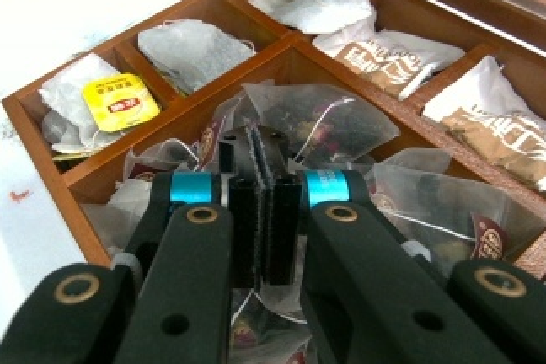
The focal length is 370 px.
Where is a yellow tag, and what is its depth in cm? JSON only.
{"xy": [122, 107], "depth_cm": 16.4}
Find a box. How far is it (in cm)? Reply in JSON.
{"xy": [289, 61], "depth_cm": 17.3}
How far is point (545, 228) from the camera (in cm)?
11.7
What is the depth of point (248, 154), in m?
0.107
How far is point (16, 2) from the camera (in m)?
0.318
